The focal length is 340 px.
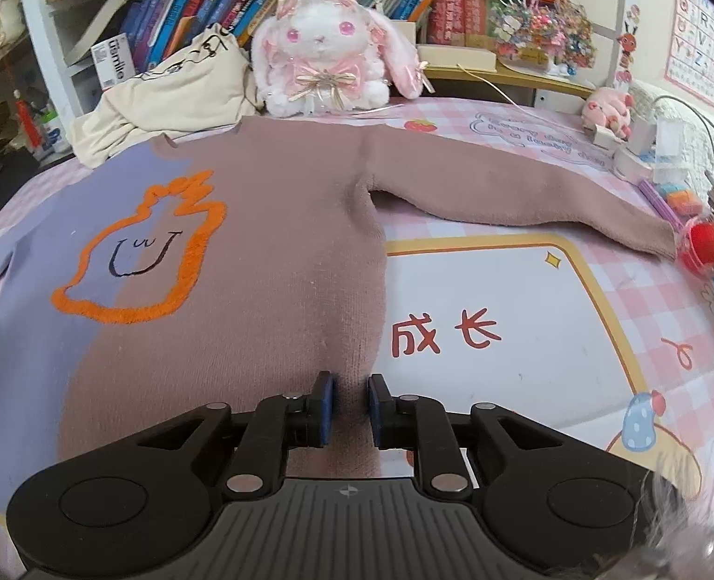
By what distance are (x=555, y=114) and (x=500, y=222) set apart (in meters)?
0.346

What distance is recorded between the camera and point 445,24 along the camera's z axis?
41.1 centimetres

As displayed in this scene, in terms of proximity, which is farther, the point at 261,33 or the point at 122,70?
the point at 122,70

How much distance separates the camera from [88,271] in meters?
0.227

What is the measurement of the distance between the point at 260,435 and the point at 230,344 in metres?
0.117

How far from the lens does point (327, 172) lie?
286mm

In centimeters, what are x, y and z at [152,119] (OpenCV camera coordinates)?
(-29.3, -25.0, 39.6)

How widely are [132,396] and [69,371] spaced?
0.199 feet

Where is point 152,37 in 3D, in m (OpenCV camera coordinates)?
(-0.336, -0.430, 0.390)

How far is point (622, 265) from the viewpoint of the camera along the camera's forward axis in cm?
21.8

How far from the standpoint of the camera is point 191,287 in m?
0.209

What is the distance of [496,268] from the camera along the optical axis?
21.9cm

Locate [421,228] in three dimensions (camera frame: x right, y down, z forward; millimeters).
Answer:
(47, -45, 247)

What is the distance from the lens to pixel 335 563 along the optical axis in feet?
0.122

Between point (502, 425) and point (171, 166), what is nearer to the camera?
point (502, 425)

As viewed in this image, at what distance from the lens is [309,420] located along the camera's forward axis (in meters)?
0.089

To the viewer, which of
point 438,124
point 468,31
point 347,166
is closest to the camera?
point 347,166

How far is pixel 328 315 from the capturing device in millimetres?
187

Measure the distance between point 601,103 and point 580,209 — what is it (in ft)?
0.969

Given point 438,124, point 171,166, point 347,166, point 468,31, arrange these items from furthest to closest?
point 468,31, point 438,124, point 171,166, point 347,166

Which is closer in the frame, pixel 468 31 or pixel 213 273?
pixel 213 273

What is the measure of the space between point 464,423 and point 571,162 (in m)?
0.369

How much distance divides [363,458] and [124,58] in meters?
0.650
